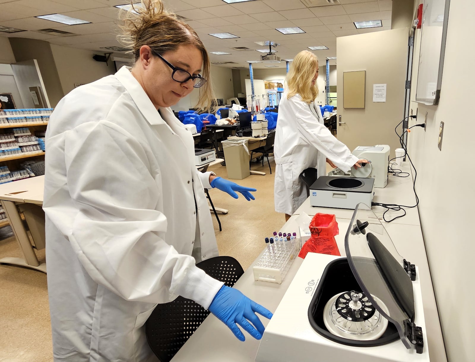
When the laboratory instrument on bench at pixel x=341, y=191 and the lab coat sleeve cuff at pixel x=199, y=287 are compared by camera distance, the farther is the laboratory instrument on bench.
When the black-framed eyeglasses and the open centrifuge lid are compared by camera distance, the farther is the black-framed eyeglasses.
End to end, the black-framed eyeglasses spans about 176mm.
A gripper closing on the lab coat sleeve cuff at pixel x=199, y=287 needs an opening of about 96mm.
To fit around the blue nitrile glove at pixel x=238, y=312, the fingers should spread 90mm.
